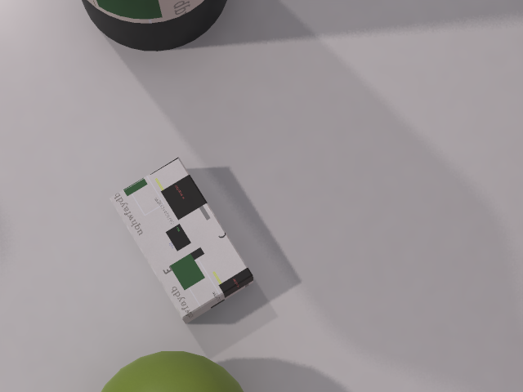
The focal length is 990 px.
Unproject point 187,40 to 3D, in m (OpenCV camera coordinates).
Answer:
(-0.042, -0.089, 0.565)

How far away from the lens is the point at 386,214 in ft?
1.789

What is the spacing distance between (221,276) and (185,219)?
3.6cm

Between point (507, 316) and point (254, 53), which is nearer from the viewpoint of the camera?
point (507, 316)

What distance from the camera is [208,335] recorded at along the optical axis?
0.530m

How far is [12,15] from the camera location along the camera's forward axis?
0.573 meters

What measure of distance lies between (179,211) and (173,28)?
10.3 centimetres

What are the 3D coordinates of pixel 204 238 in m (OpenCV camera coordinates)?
(-0.030, 0.022, 0.516)

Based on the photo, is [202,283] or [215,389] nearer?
[215,389]

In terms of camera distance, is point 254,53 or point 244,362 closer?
point 244,362

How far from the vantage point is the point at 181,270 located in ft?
1.681

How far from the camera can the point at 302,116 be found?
55.9cm

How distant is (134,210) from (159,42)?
3.99 inches

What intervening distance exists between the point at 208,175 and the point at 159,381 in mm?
137

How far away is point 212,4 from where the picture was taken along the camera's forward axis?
1.798 feet

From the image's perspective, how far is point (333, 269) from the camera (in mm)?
538

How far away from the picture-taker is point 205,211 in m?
0.520
